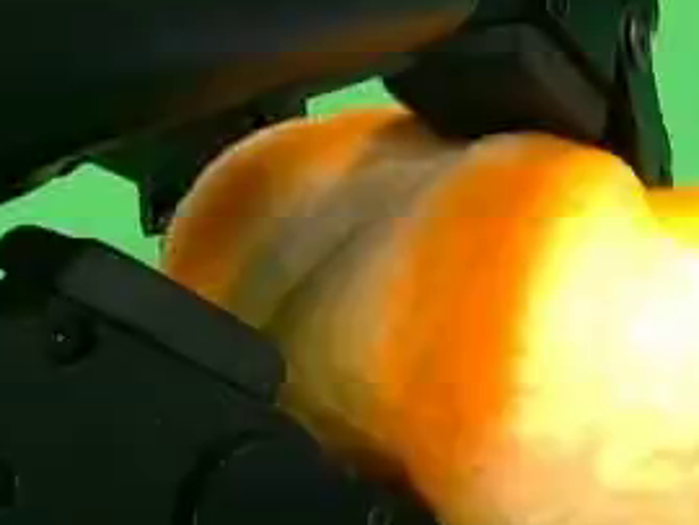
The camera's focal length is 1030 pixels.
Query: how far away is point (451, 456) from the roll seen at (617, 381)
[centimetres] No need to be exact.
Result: 2 centimetres
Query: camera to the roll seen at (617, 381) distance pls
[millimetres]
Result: 105 millimetres
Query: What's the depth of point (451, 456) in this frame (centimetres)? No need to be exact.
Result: 11 centimetres
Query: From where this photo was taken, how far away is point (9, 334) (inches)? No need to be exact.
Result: 3 inches
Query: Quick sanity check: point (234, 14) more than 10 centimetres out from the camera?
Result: No
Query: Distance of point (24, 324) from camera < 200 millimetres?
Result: Yes
